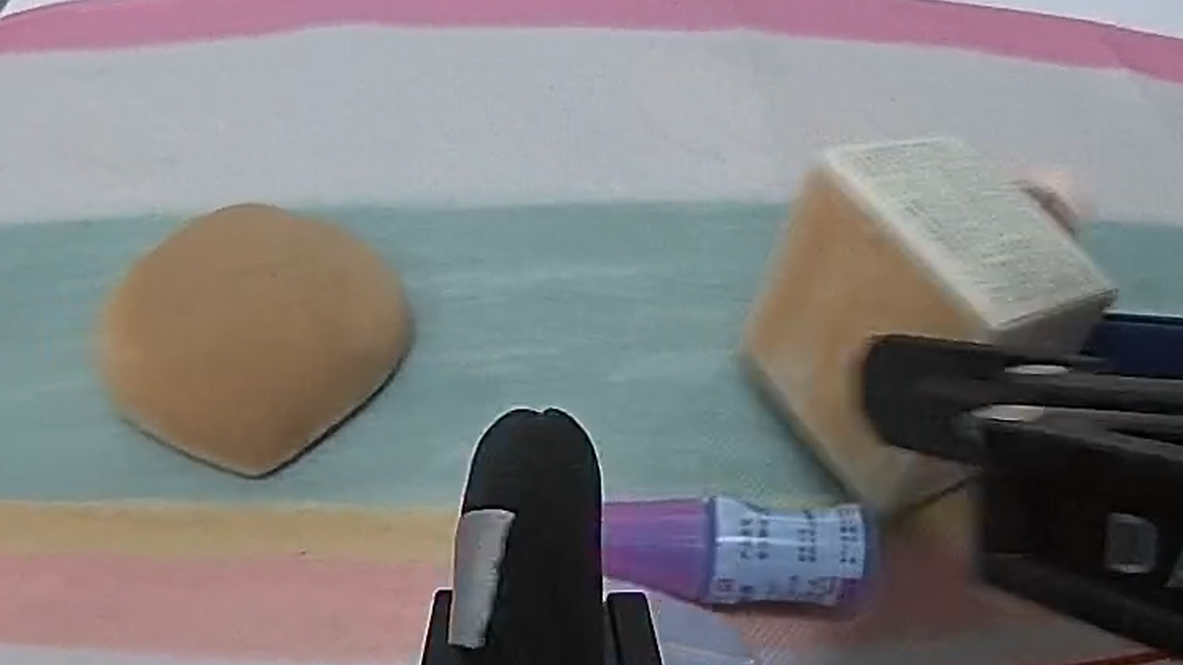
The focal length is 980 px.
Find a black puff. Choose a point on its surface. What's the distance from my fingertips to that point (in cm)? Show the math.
Where the fingertips would meet: pixel (524, 629), depth: about 13.1 cm
Black puff: pixel (536, 624), depth: about 8.9 cm
Forward = object depth - fingertip depth = 8.9 - 13.1 = -4.2 cm
Right of the fingertips: about 0.1 cm
Down from the fingertips: about -1.1 cm
Total distance = sqrt(forward^2 + right^2 + down^2) = sqrt((-4.2)^2 + 0.1^2 + (-1.1)^2) = 4.3 cm
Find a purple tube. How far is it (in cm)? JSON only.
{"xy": [743, 552], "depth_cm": 16.4}
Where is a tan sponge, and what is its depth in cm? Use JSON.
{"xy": [258, 361], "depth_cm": 19.5}
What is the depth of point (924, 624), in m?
0.173
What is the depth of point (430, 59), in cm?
27.7
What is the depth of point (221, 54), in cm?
27.9
